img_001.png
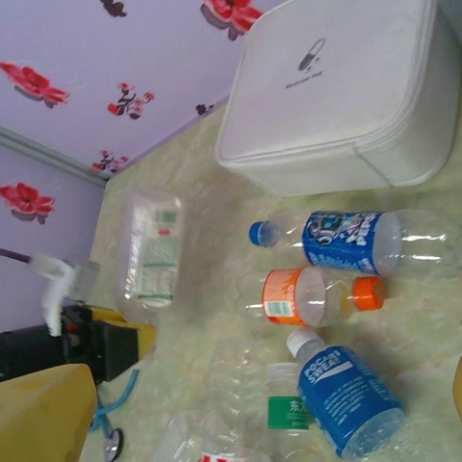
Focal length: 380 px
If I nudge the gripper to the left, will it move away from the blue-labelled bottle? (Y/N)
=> Y
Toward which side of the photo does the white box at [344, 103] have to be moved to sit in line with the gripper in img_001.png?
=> left
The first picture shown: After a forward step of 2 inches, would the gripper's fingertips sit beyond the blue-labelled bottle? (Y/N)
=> N
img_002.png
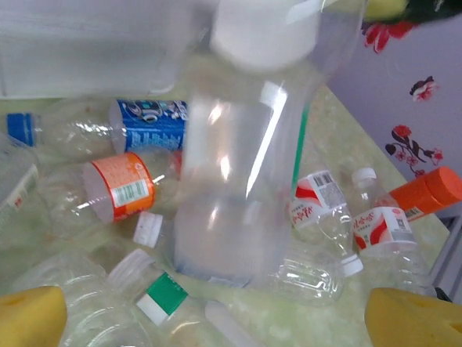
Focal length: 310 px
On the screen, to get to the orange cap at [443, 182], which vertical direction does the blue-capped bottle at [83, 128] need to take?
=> down
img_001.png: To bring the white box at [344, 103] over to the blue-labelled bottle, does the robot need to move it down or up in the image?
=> down
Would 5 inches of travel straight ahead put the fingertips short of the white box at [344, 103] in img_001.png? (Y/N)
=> Y
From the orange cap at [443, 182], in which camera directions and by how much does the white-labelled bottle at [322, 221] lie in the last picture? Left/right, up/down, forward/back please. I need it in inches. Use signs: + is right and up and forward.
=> -6.8, -1.8, -1.6
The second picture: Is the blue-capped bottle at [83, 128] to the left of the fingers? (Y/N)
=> Y
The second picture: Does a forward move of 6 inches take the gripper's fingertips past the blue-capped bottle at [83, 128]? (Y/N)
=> N
